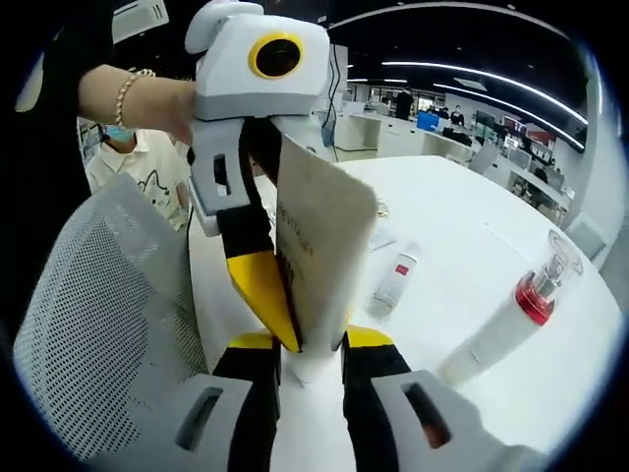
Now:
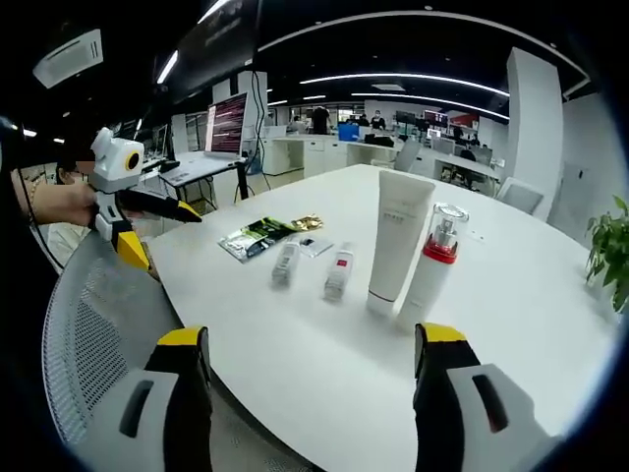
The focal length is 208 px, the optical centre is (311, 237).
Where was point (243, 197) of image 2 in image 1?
hidden
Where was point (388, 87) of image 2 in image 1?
[470, 83]
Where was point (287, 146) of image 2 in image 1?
[363, 123]
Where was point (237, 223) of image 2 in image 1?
hidden
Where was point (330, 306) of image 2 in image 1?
[372, 322]
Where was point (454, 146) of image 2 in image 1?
[530, 161]
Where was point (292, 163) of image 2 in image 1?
[366, 142]
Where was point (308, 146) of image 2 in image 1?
[384, 127]
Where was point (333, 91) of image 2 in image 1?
[415, 78]
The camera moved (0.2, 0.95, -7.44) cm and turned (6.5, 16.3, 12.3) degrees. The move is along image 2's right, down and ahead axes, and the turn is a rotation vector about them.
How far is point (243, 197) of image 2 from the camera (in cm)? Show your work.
Match in image 1: hidden, so can't triangulate
Depth by eye ≈ 89.5 cm
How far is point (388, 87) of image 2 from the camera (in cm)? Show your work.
Match in image 1: (470, 83)
Lens distortion: too large to triangulate
Depth by eye ≈ 460.1 cm
